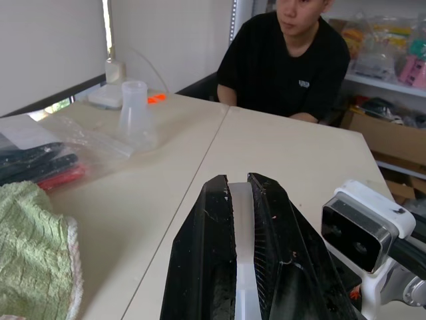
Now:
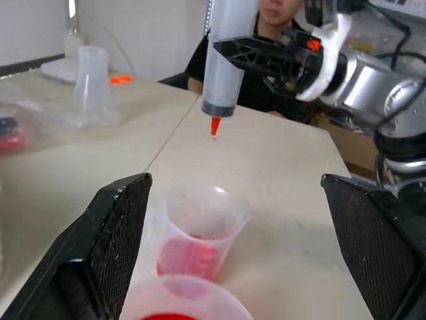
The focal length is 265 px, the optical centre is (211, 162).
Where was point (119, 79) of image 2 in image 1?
[155, 98]
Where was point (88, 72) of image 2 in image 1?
[130, 105]
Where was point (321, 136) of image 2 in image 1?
[354, 140]
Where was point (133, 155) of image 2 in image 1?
[174, 176]
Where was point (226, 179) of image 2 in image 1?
hidden
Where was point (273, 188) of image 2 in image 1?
[305, 201]
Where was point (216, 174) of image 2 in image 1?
hidden
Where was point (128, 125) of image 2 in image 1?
[167, 147]
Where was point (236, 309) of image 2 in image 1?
out of view
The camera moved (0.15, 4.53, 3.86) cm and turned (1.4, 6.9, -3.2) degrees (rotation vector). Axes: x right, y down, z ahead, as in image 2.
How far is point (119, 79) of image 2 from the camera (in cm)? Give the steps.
Match in image 1: (155, 98)
Lens distortion: small
Without the rotation = (155, 98) rotated by (-1.4, -6.9, 3.2) degrees = (125, 99)
Shift in y = 99 - 79 = 20 px
Pixels from centre = 99 - 162 = -63 px
Depth = (focal length * move down - pixels from centre * move ahead) / shift = (265 * 4.53 - (-63) * 3.86) / 20 = (1200.45 - (-243.18)) / 20 = 1443.63 / 20 = 72.2 cm
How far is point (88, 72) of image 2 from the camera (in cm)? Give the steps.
Match in image 1: (130, 105)
Lens distortion: small
Without the rotation = (130, 105) rotated by (-1.4, -6.9, 3.2) degrees = (97, 104)
Shift in y = 104 - 72 = 32 px
Pixels from centre = 104 - 162 = -58 px
Depth = (focal length * move down - pixels from centre * move ahead) / shift = (265 * 4.53 - (-58) * 3.86) / 32 = (1200.45 - (-223.88)) / 32 = 1424.33 / 32 = 44.5 cm
